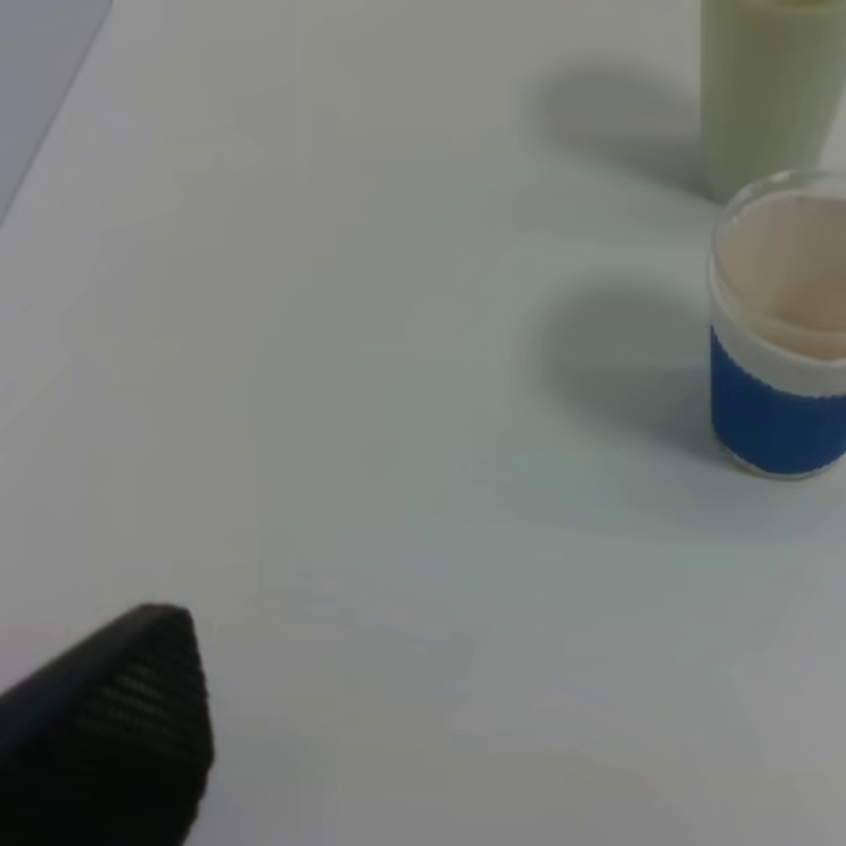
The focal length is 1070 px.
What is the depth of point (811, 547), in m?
0.40
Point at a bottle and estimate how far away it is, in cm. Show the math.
Position in the image: (778, 57)
Edge pixels: (702, 101), (838, 101)
Apparent span = 838 - 702 = 136 px
Physical span ≈ 5.7 cm
Depth = focal length · physical span / apparent span = 1070 · 5.7 / 136 = 44.8 cm
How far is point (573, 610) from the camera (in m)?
0.38
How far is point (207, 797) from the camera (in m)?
0.34
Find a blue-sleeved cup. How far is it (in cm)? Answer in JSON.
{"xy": [829, 263], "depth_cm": 38.0}
